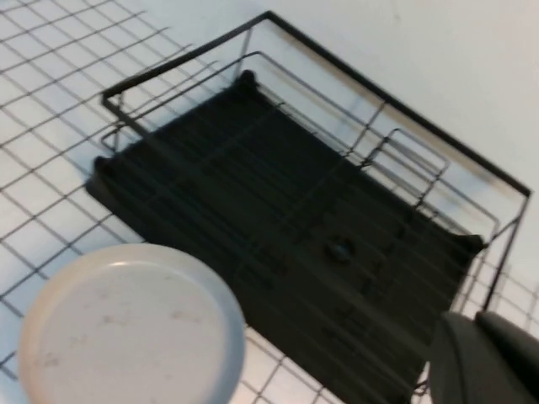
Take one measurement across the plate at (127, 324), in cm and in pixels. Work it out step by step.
True size ≈ 19.4 cm
Edges: (23, 323), (244, 323)
Apparent size = 244 − 23 = 221 px
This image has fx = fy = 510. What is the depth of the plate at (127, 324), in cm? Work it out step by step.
Depth = focal length × true size ÷ apparent size = 510 × 19.4 ÷ 221 = 44.8 cm
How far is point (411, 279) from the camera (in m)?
0.64
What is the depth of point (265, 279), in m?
0.57
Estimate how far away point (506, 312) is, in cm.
67.4
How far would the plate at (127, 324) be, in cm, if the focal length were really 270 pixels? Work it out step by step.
Depth = focal length × true size ÷ apparent size = 270 × 19.4 ÷ 221 = 23.7 cm
